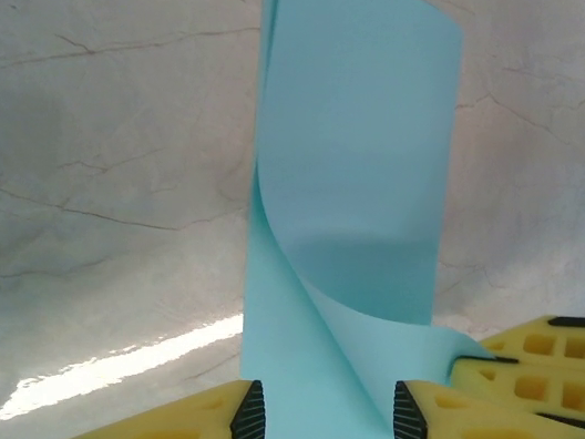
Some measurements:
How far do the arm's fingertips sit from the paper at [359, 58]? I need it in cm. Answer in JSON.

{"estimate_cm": 12}

